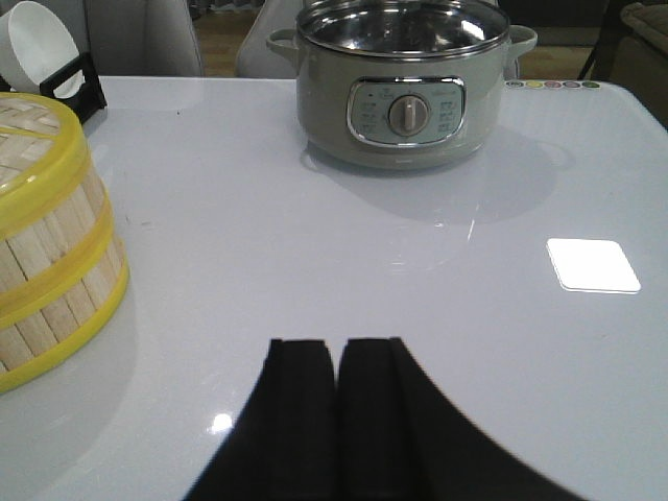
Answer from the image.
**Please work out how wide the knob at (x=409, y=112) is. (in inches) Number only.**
1.6

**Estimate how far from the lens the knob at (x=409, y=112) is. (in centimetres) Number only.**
51.8

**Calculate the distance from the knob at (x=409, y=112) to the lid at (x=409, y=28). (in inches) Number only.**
7.7

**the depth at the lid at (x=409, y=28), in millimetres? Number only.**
654

